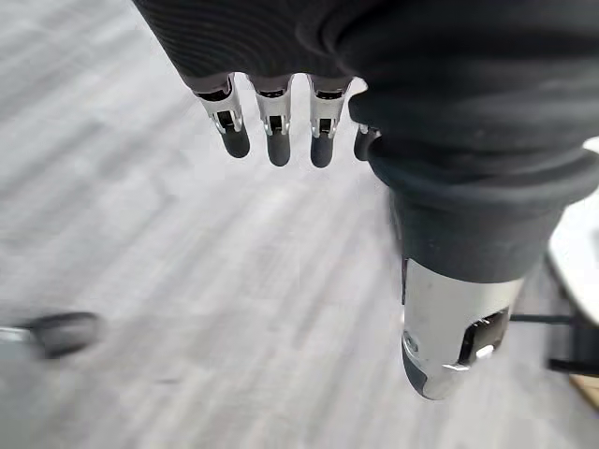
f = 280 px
(1) So how far away from us is the surface at [249, 203] in this picture?
a: 31.6 centimetres
b: 65.7 centimetres
c: 282.6 centimetres
d: 136.2 centimetres
Solution: b
(2) What's the camera depth reading for the surface at [371, 253]?
a: 79.8 centimetres
b: 40.6 centimetres
Solution: a
(3) Verify: the surface at [274, 384] has smaller depth from the camera than the surface at [513, 260].
a: Yes
b: No
Solution: b
